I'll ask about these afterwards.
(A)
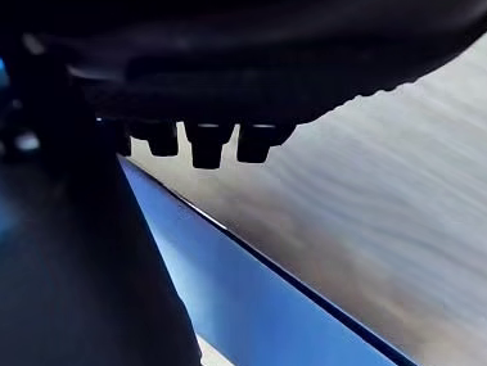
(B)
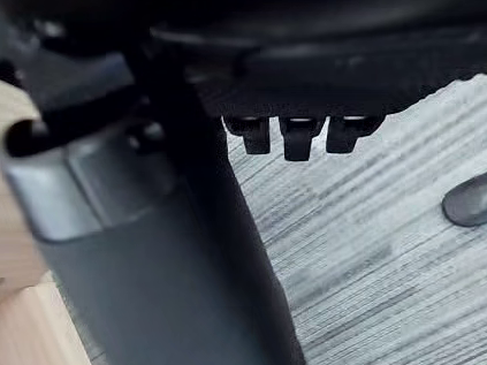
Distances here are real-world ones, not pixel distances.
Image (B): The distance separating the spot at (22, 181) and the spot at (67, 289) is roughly 1.7 cm.
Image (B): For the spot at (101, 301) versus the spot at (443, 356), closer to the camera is the spot at (101, 301).
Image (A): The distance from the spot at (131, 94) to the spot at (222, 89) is 1.5 cm.
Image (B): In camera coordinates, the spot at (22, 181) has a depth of 4.5 cm.
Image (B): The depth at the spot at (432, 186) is 50.3 cm.
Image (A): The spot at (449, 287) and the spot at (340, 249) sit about 6.6 cm from each other.
